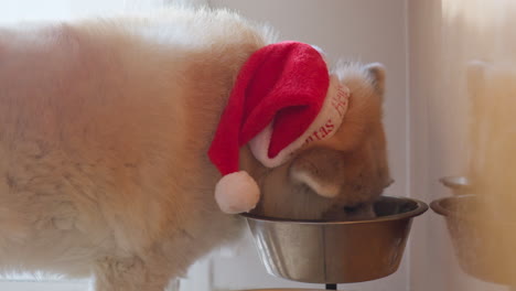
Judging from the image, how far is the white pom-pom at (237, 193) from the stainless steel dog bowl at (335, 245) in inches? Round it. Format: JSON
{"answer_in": 6}
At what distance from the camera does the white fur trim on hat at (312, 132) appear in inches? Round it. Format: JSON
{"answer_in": 46}
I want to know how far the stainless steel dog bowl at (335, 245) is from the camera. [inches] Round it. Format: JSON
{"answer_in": 43}
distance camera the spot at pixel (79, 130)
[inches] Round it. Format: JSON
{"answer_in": 44}
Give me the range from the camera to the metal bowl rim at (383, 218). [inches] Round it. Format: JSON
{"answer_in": 43}
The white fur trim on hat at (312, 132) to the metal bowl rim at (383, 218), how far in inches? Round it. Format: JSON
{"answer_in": 6}
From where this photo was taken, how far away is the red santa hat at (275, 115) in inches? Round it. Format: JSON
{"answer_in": 45}
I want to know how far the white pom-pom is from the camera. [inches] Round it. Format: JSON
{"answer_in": 44}
